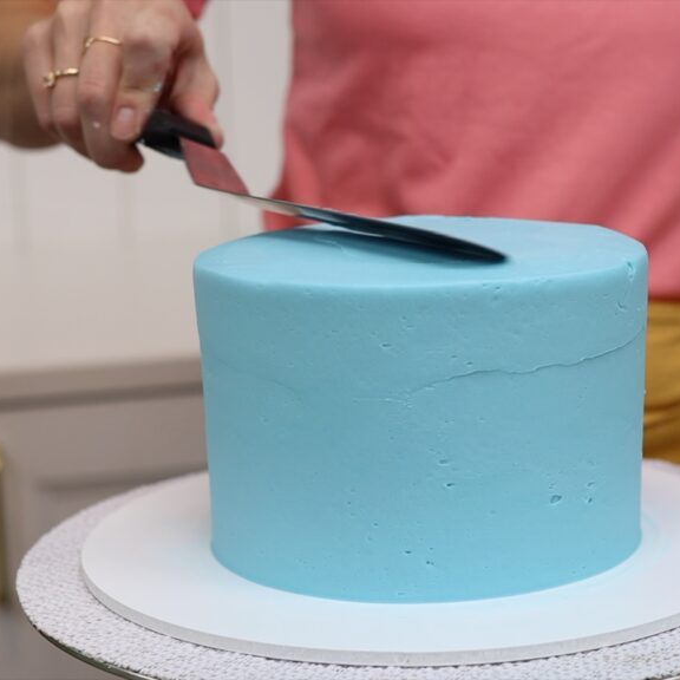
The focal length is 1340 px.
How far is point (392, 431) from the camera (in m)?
0.518
